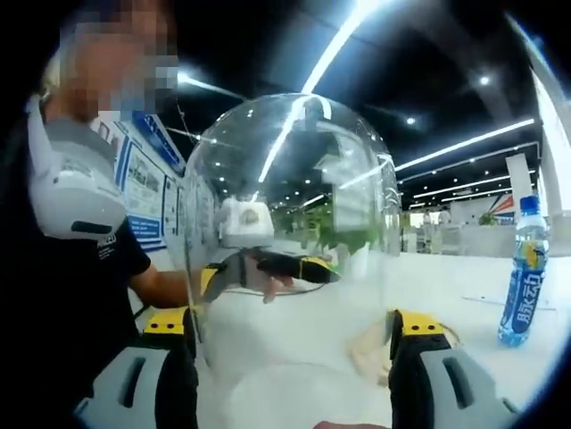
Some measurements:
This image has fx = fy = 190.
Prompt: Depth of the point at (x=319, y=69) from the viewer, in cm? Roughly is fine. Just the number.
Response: 157

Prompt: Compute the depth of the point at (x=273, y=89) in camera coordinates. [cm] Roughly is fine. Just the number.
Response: 219

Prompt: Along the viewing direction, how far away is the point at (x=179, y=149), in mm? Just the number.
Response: 3141

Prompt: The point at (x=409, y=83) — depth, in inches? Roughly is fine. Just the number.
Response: 67

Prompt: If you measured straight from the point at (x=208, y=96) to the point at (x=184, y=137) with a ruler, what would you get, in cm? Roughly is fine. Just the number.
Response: 125

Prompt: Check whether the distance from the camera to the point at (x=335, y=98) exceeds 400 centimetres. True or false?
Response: false

